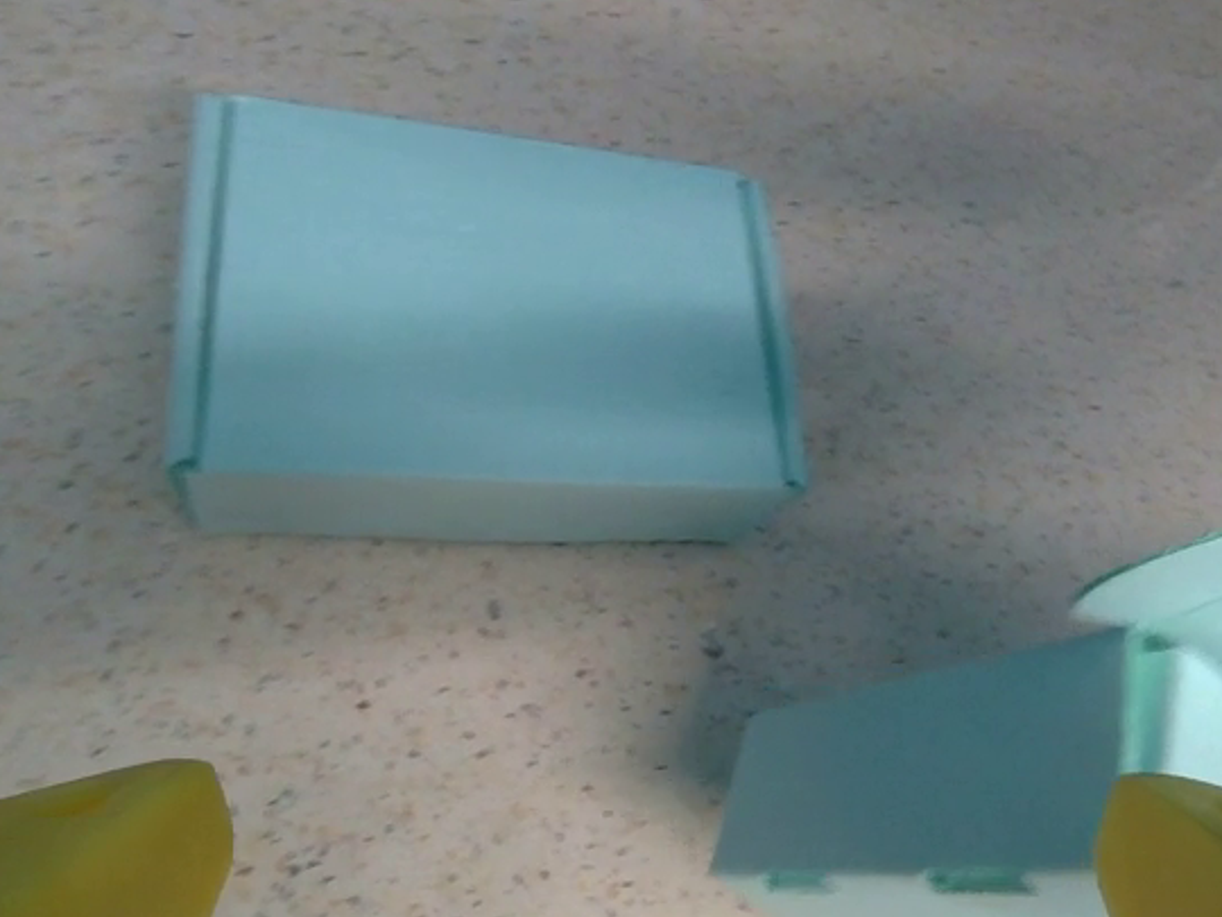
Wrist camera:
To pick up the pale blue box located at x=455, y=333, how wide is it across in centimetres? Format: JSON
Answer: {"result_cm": 11.0}
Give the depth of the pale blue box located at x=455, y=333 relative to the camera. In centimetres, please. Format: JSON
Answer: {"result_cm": 21.7}
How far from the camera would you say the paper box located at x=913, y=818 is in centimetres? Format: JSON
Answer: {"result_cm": 15.8}
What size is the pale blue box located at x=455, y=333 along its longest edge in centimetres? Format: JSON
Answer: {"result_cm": 15.5}
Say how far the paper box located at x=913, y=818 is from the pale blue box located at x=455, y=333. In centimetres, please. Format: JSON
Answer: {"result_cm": 14.8}
